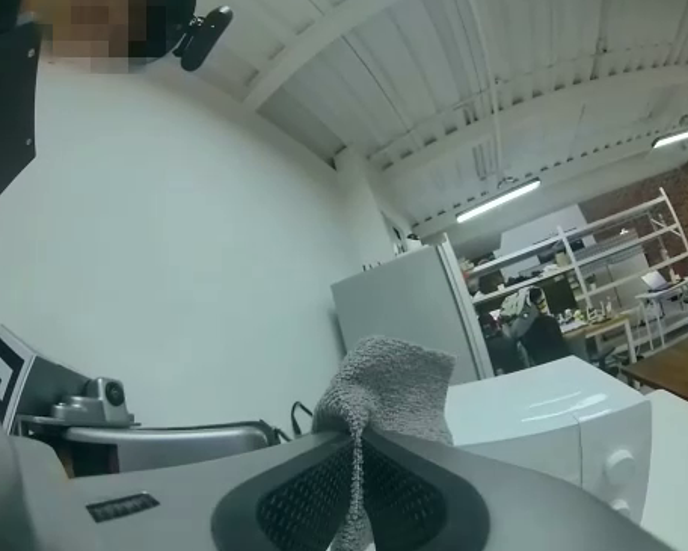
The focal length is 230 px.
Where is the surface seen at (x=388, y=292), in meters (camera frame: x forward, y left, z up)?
(0.942, -0.186, -0.067)

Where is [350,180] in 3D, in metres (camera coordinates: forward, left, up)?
(1.964, -0.053, 0.833)

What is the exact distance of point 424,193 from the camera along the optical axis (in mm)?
3059

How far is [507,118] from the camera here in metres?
1.805

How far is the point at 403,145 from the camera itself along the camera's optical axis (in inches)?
86.85

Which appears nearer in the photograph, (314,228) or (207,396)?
(207,396)

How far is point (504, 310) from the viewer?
143.2 centimetres

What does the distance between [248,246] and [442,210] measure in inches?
136.61

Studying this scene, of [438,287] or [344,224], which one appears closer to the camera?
[438,287]

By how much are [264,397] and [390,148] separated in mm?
2406

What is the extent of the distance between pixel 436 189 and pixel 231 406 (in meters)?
3.327

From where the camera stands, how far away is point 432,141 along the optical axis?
2.207 metres

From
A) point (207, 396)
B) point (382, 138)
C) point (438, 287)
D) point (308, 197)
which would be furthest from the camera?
point (382, 138)

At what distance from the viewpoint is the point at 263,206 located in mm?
1123

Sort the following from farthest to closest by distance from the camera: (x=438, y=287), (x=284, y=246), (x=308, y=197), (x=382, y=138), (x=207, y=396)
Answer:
(x=382, y=138), (x=308, y=197), (x=284, y=246), (x=438, y=287), (x=207, y=396)

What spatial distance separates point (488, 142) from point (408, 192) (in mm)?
1172

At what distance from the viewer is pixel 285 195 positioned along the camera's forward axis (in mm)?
1318

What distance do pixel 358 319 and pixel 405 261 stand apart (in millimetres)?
318

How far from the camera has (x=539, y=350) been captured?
1.245m

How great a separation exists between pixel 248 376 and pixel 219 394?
121 millimetres

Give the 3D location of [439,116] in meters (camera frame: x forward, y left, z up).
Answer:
(1.908, -0.879, 1.546)

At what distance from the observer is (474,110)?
6.059 ft

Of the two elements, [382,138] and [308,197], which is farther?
[382,138]
